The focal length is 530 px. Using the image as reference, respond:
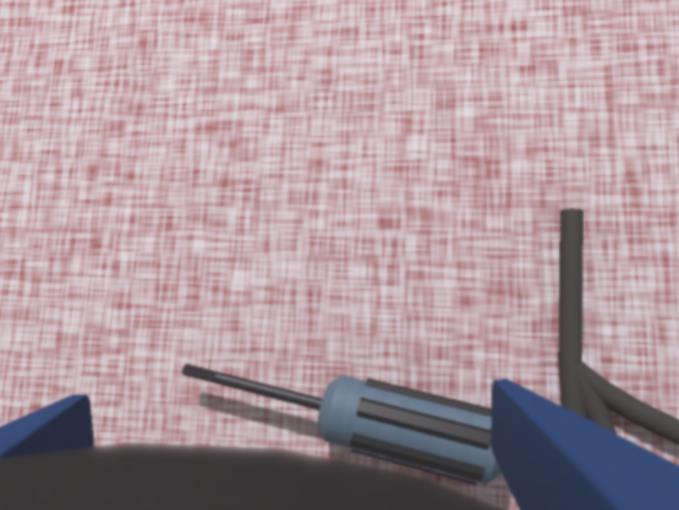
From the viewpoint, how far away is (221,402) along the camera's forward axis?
16.1cm

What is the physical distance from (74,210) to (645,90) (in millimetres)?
182

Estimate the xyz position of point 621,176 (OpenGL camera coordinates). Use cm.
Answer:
(8.2, 2.3, -15.1)

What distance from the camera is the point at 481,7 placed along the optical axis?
164 mm

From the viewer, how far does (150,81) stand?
0.180 meters

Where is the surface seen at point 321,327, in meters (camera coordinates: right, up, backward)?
(-0.005, -0.021, -0.159)

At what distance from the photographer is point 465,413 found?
5.34 inches

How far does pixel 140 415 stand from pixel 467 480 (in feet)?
0.319

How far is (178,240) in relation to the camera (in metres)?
0.171

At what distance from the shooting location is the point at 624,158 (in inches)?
5.95

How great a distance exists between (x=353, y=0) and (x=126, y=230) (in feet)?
0.342

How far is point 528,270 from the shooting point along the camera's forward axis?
15.1 cm

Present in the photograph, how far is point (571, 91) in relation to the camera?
0.156 metres
